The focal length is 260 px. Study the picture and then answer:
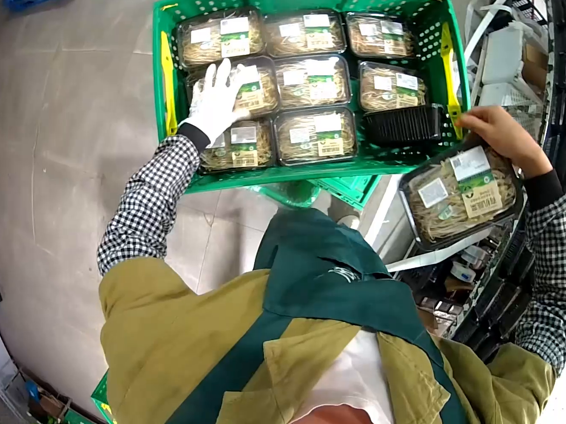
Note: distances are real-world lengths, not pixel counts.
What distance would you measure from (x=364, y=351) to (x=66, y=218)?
6.509 ft

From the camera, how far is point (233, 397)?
15.5cm

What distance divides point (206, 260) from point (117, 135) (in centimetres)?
91.6

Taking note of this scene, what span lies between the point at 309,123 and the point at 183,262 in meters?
1.24

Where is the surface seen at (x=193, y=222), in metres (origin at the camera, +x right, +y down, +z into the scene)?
(-0.503, 0.059, 1.415)

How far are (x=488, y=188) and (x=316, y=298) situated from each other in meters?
0.27

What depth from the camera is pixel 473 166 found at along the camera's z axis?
0.944 ft

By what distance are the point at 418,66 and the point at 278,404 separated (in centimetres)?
75.3

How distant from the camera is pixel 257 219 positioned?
4.680 feet

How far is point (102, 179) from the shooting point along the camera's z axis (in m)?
1.32

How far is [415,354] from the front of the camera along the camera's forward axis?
0.20 m

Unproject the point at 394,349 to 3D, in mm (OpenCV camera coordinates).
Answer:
(100, 122, 197)

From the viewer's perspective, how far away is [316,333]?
0.21 metres

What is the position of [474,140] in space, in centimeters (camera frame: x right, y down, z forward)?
(27.0, -10.4, 29.0)

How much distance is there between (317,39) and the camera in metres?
0.49

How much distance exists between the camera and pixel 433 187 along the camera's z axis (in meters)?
0.34

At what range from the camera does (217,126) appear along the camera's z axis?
414 millimetres

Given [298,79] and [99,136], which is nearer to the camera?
[298,79]

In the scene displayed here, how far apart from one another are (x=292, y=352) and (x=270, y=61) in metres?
0.50
